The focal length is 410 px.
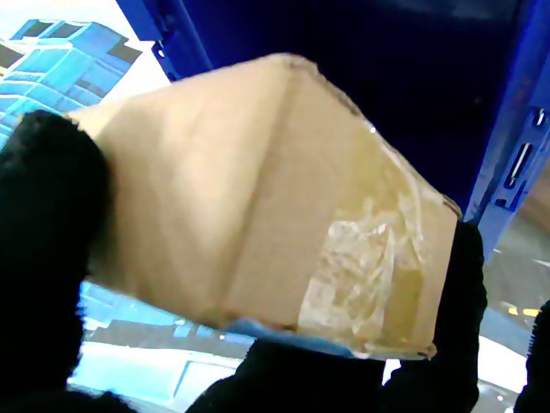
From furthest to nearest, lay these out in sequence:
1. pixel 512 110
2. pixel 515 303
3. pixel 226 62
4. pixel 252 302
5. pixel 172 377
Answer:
pixel 515 303
pixel 172 377
pixel 226 62
pixel 512 110
pixel 252 302

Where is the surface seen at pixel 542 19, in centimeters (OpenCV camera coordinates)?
(8.6, -6.0, 12.2)

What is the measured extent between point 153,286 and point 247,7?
0.220 m

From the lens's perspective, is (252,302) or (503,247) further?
(503,247)

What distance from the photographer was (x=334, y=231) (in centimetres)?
7.2

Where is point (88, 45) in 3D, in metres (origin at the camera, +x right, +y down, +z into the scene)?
(-0.178, -0.156, 0.418)

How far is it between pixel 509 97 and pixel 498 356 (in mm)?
302

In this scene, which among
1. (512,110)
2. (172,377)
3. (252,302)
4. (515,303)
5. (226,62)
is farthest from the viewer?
(515,303)

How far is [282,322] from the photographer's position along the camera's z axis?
6.5 centimetres

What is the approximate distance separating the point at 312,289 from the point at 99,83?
0.390 metres

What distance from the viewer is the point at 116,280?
7.2cm

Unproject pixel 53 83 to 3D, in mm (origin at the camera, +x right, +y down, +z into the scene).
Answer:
(-196, -110, 389)

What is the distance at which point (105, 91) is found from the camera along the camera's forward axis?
0.396 metres

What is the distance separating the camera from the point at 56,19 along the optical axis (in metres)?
0.425

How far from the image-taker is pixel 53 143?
6.8 centimetres

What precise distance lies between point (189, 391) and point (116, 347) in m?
0.060

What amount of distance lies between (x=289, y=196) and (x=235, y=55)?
0.207m

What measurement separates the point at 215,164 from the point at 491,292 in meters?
0.445

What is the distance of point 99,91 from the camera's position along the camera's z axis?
39.4 cm

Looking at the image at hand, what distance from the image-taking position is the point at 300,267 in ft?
0.220

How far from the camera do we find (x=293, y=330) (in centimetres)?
6.7

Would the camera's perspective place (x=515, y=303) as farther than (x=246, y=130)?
Yes

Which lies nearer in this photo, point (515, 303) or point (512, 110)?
point (512, 110)
